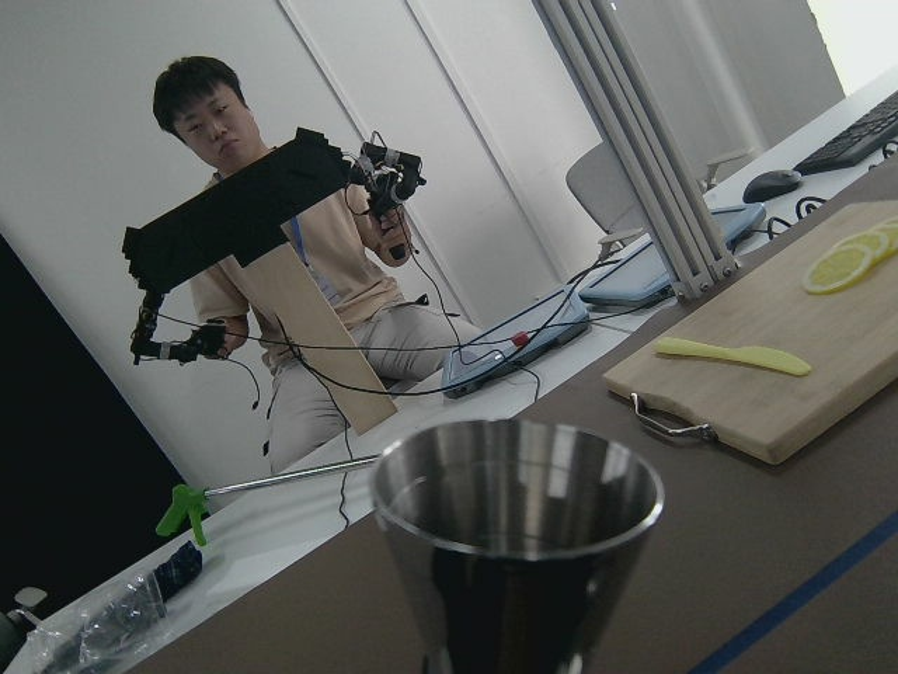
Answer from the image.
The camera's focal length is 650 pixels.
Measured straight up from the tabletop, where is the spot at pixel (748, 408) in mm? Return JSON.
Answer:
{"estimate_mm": 17}
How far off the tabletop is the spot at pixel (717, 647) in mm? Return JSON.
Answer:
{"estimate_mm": 0}
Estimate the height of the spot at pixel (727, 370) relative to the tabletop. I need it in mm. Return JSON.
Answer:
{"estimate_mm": 17}
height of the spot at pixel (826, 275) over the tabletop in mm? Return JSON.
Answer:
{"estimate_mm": 24}
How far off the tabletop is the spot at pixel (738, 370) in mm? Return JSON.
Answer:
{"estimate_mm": 17}
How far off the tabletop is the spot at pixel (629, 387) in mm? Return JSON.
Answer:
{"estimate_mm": 16}
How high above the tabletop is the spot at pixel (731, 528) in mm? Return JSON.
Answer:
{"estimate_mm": 0}
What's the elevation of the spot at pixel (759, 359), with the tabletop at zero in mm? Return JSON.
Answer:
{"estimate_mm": 21}
